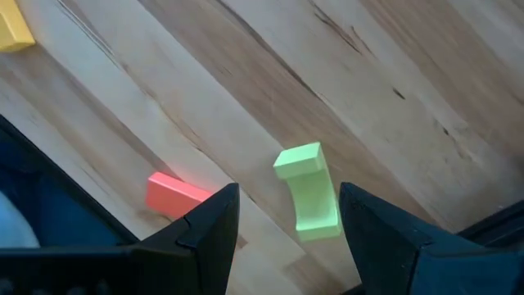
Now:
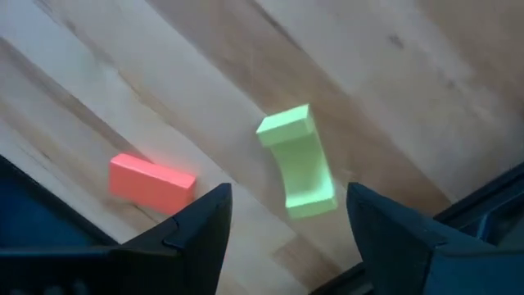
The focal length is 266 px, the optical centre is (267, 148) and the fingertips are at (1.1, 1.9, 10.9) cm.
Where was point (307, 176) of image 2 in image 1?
[316, 206]
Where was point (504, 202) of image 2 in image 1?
[497, 238]
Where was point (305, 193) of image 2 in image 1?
[314, 220]
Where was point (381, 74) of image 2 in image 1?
[385, 120]
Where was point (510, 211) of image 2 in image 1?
[505, 243]
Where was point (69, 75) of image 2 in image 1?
[121, 107]
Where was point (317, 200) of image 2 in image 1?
[323, 226]
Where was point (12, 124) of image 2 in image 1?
[70, 142]
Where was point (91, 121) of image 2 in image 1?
[135, 145]
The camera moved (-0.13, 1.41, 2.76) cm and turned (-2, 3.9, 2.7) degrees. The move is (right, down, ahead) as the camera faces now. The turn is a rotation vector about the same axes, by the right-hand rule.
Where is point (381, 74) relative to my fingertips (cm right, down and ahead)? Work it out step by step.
In image 1: (385, 120)
Lens distortion: small
With the camera's turn undone = (385, 120) rotated by (2, -3.9, -2.7) degrees = (363, 106)
Disparity in y = 106 - 74 = 32 px
Pixels from centre = 106 - 148 = -42 px
Depth = (focal length × move down - pixels from centre × move ahead) / disparity = (266 × 1.41 - (-42) × 2.76) / 32 = (375.06 - (-115.92)) / 32 = 490.98 / 32 = 15.3 cm
Right of the camera = (x - centre x) × depth / focal length = (381 - 267) × 15.3 / 266 = 6.6 cm
Down from the camera = (y - centre y) × depth / focal length = (74 - 148) × 15.3 / 266 = -4.3 cm
From the fingertips = (right, down, depth) - fingertips = (6.6, -4.3, 15.3) - (1.1, 1.9, 10.9) = (5.5, -6.2, 4.4) cm
Is that point where the fingertips would close? no
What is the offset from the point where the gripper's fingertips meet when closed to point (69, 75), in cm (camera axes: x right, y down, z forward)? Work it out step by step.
In image 1: (121, 107)
Lens distortion: small
With the camera's turn undone = (121, 107) rotated by (2, -3.9, -2.7) degrees = (93, 103)
Disparity in y = 103 - 75 = 28 px
Pixels from centre = 103 - 148 = -45 px
Depth = (focal length × move down - pixels from centre × move ahead) / disparity = (266 × 1.41 - (-45) × 2.76) / 28 = (375.06 - (-124.2)) / 28 = 499.26 / 28 = 17.8 cm
Right of the camera ≈ -13.5 cm
Down from the camera ≈ -4.9 cm
From the fingertips = (right, down, depth) - fingertips = (-13.5, -4.9, 17.8) - (1.1, 1.9, 10.9) = (-14.6, -6.8, 6.9) cm
Is that point where the fingertips would close? no
